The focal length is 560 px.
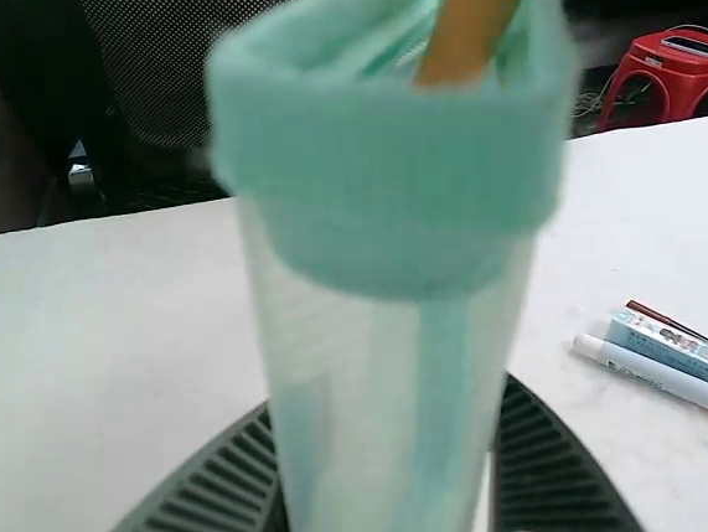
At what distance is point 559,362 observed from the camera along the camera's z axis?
0.28 metres

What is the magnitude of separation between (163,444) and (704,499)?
0.24 m

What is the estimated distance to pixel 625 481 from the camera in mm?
233

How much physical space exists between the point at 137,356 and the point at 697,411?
281mm

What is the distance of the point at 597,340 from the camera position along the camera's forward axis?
0.28 meters

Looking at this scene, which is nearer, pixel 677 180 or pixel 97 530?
pixel 97 530

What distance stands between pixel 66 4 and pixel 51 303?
409mm

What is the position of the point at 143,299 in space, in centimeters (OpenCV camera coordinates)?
(-12.8, 2.0, 34.3)

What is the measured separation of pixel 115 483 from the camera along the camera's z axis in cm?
25.4

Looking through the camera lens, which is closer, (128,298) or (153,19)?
(128,298)

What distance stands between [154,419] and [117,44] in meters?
0.51

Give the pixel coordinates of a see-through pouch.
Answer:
(387,200)

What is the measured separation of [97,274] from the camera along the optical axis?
36.6 centimetres

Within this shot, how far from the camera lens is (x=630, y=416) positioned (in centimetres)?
25.4

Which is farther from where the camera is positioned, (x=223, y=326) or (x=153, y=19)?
(x=153, y=19)

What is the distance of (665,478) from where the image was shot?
0.23 metres

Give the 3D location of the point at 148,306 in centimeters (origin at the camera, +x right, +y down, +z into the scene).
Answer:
(-12.3, 2.5, 33.8)

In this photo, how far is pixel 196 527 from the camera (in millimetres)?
105
